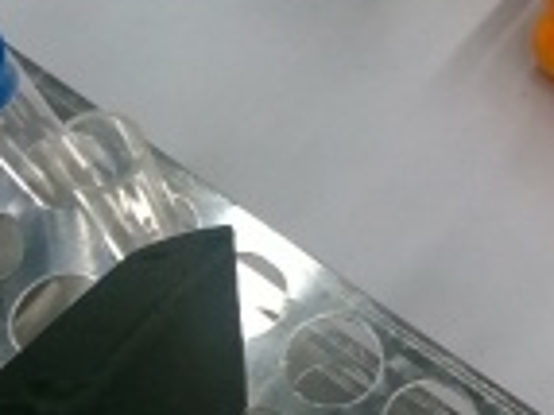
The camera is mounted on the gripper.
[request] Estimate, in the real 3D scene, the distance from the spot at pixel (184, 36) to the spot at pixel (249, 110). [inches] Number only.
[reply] 1.5
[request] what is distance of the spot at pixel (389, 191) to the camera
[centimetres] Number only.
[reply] 26.8
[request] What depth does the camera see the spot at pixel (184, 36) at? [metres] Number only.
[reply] 0.300
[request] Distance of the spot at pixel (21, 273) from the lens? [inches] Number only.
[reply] 7.1
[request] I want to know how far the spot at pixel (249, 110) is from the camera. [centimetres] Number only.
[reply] 28.5
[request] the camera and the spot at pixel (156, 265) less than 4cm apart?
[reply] nope
